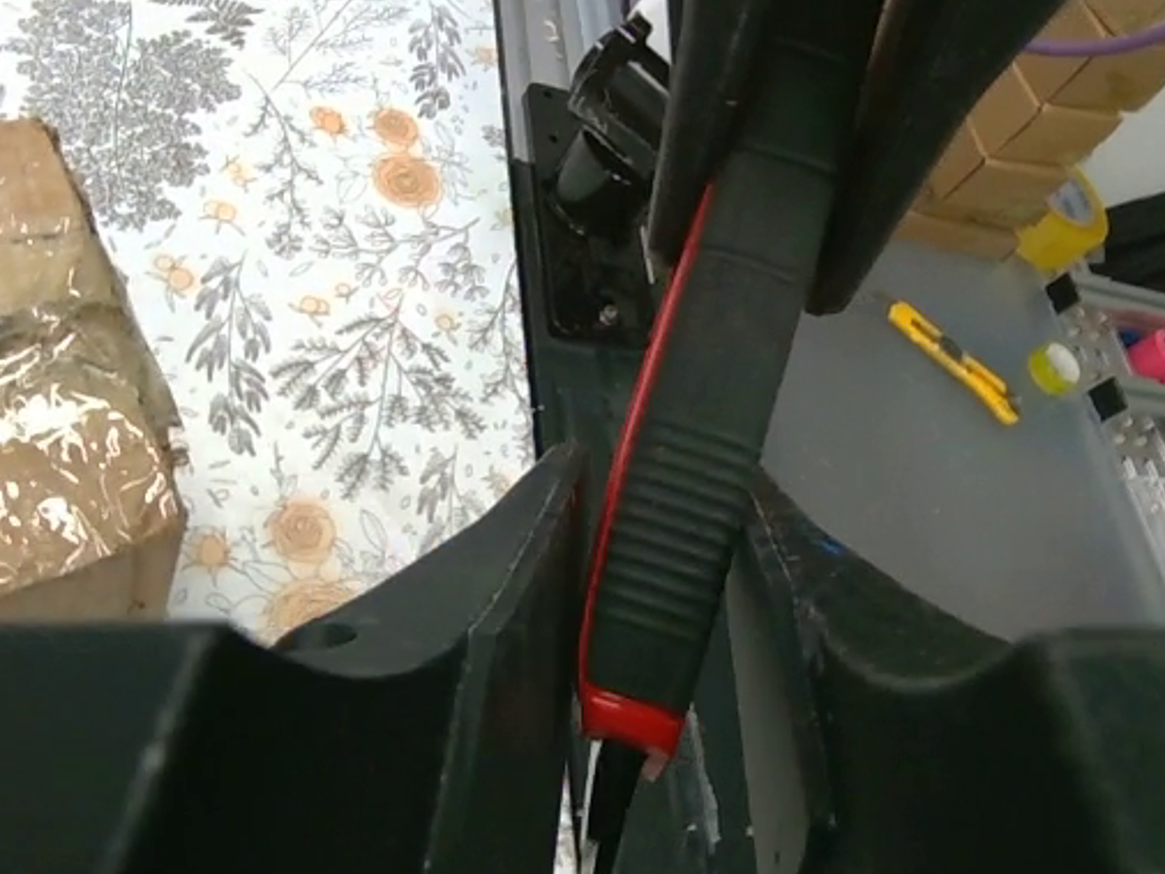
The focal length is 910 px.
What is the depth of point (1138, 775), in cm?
3.1
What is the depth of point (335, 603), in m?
0.39
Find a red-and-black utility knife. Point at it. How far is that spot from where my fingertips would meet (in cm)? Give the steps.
Where the fingertips would meet: pixel (654, 468), depth ≈ 14.9 cm
Red-and-black utility knife: pixel (709, 383), depth ≈ 11.4 cm
Forward = object depth - fingertip depth = 11.4 - 14.9 = -3.5 cm
Right of the fingertips ≈ 0.7 cm
Down from the fingertips ≈ -1.5 cm
Distance = sqrt(forward^2 + right^2 + down^2) = sqrt((-3.5)^2 + 0.7^2 + (-1.5)^2) = 3.9 cm
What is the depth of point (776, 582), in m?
0.09
